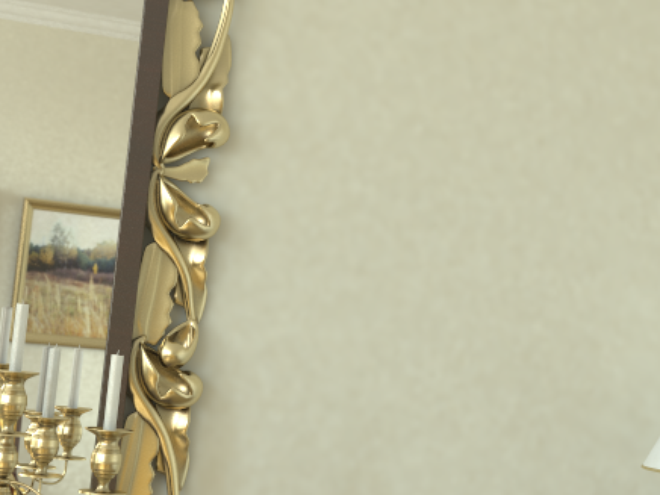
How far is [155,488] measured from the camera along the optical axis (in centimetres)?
261

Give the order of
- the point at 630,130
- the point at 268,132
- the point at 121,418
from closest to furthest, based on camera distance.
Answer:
the point at 121,418
the point at 268,132
the point at 630,130

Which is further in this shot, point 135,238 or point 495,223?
point 495,223

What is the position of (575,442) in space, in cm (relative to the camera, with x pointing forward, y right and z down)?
(286, 53, 42)

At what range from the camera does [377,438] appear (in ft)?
8.99

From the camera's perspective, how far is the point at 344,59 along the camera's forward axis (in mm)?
2764

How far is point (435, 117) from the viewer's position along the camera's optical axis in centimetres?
281

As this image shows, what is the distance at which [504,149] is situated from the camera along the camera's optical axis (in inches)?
112

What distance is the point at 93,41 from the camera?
258 cm

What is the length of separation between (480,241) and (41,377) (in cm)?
93

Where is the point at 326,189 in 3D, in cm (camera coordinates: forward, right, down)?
(274, -1, -12)

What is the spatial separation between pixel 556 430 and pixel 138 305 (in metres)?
0.93

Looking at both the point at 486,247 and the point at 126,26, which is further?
the point at 486,247

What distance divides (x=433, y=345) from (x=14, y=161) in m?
0.91

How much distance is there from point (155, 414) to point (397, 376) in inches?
19.9

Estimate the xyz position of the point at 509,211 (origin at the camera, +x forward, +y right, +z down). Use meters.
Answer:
(2.85, 0.38, -0.08)

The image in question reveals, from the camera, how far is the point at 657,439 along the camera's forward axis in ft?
9.58

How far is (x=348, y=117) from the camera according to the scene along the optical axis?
2.76 metres

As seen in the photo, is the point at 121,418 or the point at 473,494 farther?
the point at 473,494

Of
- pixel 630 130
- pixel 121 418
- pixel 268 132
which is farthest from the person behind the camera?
pixel 630 130

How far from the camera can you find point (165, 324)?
2.59 meters

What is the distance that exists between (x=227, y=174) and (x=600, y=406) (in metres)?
0.95

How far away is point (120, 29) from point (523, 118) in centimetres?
87
